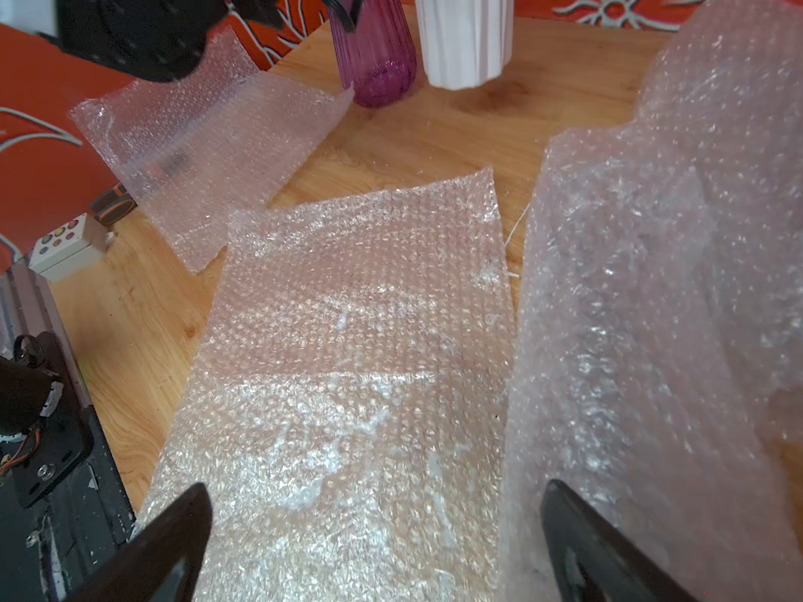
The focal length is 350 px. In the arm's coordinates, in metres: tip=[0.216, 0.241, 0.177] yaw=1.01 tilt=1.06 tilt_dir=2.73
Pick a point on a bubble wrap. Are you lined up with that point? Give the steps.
Bubble wrap: pixel (338, 427)
Where the gripper would land if it went straight down: (445, 529)
Gap right in the picture ≈ -0.079 m
Gap up in the picture ≈ 0.065 m
Picture right, in the arm's axes = (cos(yaw), sin(yaw)) = (cos(1.01), sin(1.01)) = (0.532, 0.847)
Picture up, in the arm's axes = (-sin(yaw), cos(yaw)) = (-0.847, 0.532)
Move = gap right × picture right + gap up × picture up = -0.079 × (0.532, 0.847) + 0.065 × (-0.847, 0.532) = (-0.097, -0.032) m
New position = tip + move = (0.216, 0.241) + (-0.097, -0.032) = (0.119, 0.209) m
Length of the move = √((-0.097)² + (-0.032)²) = 0.102 m
Lined up (within 0.02 m)? 0.102 ≥ 0.02, so no
